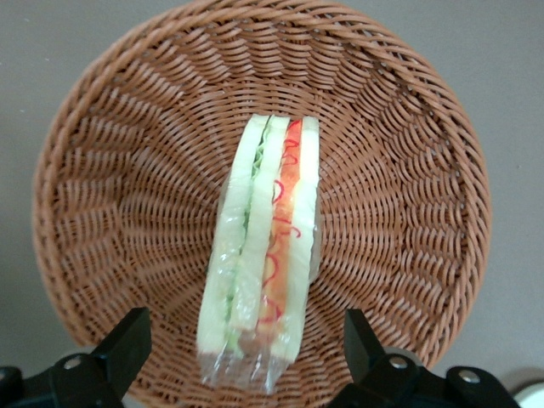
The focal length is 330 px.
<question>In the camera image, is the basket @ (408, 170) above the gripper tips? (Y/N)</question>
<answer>Y</answer>
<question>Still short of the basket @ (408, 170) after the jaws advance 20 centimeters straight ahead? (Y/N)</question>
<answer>N</answer>
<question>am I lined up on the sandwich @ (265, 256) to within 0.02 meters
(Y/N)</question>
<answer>N</answer>
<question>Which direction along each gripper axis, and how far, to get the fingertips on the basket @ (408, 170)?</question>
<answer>10.9 centimeters to the right, 6.7 centimeters up, 8.5 centimeters forward</answer>
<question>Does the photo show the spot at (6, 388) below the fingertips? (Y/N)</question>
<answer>Y</answer>
